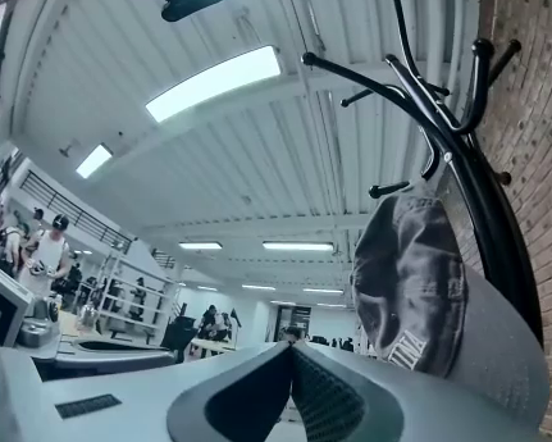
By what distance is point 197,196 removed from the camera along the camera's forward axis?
3.091m

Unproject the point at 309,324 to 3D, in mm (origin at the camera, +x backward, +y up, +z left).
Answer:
(-3821, -2268, -710)

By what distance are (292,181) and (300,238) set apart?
49.64 inches

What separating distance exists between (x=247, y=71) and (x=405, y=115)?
3.662 feet

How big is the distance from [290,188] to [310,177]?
0.359 metres

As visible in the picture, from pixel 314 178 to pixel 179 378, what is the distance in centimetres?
239.9

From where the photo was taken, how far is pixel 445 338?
3.72 inches

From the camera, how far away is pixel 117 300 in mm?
3305

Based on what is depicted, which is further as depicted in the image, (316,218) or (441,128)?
(316,218)

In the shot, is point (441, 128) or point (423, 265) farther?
point (441, 128)

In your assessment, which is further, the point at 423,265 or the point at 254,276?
the point at 254,276

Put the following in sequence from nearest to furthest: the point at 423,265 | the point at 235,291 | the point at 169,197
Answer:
the point at 423,265
the point at 169,197
the point at 235,291

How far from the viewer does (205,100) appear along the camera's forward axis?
1.382m

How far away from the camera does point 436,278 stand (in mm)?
121

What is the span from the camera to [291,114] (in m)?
1.723

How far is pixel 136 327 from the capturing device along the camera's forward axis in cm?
341.4

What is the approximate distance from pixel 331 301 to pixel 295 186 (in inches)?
110.54

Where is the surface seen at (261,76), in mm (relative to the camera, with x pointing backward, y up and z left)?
(-1162, 964, 107)

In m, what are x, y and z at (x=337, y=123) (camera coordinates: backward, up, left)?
(-1.688, 0.923, -0.555)

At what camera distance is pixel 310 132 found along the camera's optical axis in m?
1.836

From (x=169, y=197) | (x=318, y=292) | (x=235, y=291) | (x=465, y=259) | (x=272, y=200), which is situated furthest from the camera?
(x=235, y=291)

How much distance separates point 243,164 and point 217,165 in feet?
1.240

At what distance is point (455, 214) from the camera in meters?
1.152
